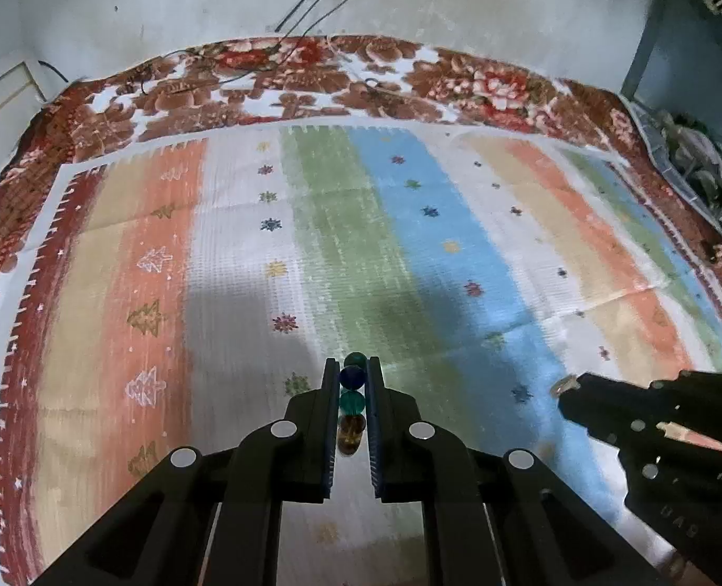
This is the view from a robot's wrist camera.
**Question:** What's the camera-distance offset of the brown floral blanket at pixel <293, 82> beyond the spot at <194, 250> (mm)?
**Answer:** 267

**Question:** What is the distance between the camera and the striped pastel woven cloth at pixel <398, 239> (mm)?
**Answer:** 351

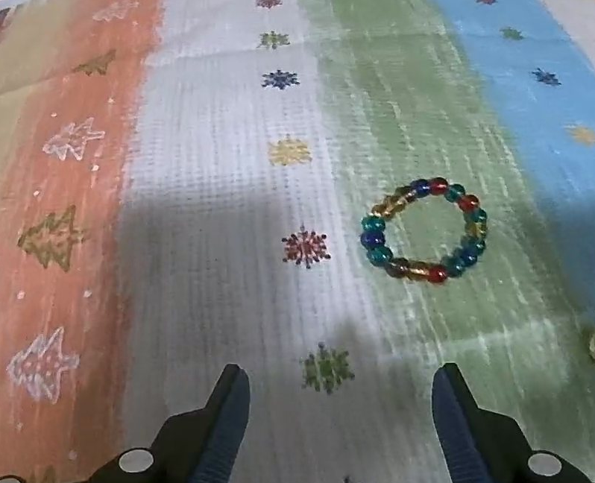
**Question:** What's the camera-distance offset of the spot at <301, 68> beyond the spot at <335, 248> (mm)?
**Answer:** 71

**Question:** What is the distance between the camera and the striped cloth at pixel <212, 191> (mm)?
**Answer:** 234

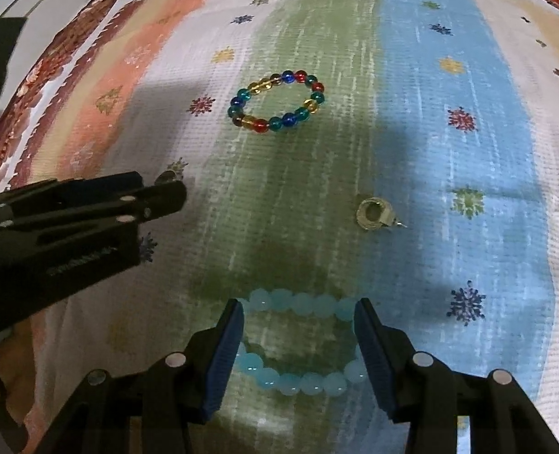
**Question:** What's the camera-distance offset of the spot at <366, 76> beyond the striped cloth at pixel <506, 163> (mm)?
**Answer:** 43

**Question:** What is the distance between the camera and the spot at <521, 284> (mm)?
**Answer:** 108

